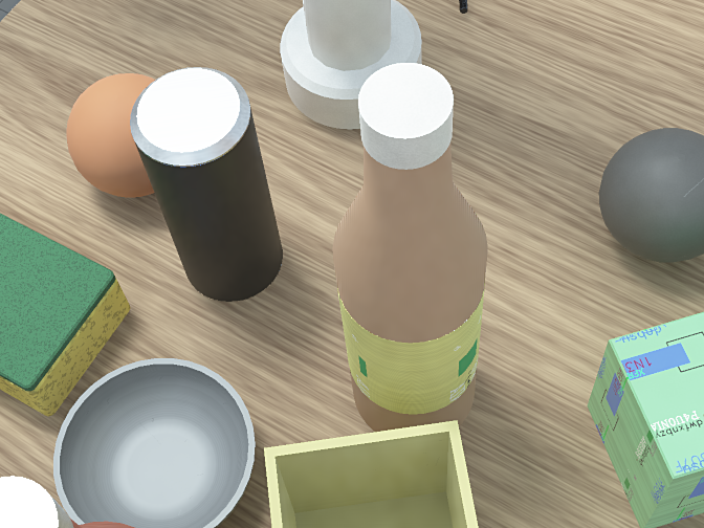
From where the picture was taken, the bottle seen at column 410, row 259 is about 402 millimetres away.
From where the picture was taken, the bowl seen at column 155, row 447 is about 543 millimetres away.
Relative to the camera, the can seen at column 210, row 180 sits at a depth of 483 millimetres.
The ball seen at column 669, row 195 lies at roughly 530 millimetres from the camera.
The scene depth at the spot at pixel column 665, row 521 is 509 millimetres.
Along the camera's viewing axis, the spot at pixel column 366, row 359 is 472 millimetres out.
Measured from the camera, the farther of the spot at pixel column 393, row 323 and the spot at pixel column 325, row 23 is the spot at pixel column 325, row 23.
The spot at pixel column 292, row 475 appears at a camera distance of 478 millimetres.
